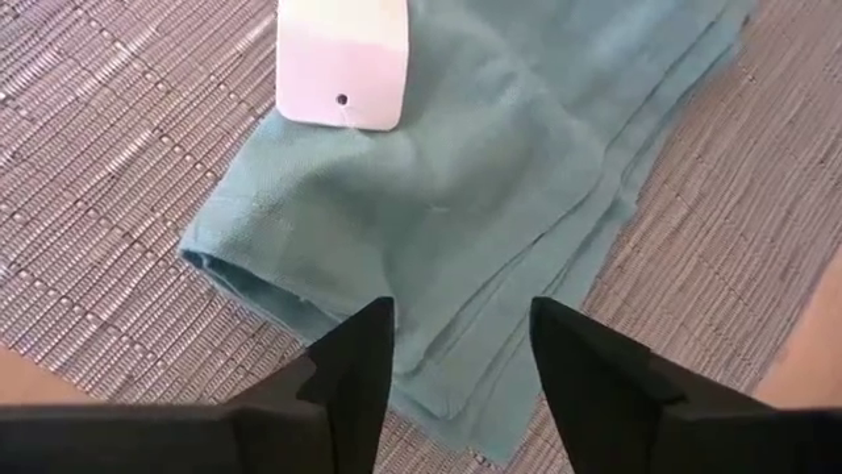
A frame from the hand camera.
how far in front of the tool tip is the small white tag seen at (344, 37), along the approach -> Approximately 4.1 cm
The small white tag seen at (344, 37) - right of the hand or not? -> Nope
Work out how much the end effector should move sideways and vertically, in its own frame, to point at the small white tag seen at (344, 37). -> 3.4 cm left and 6.9 cm up
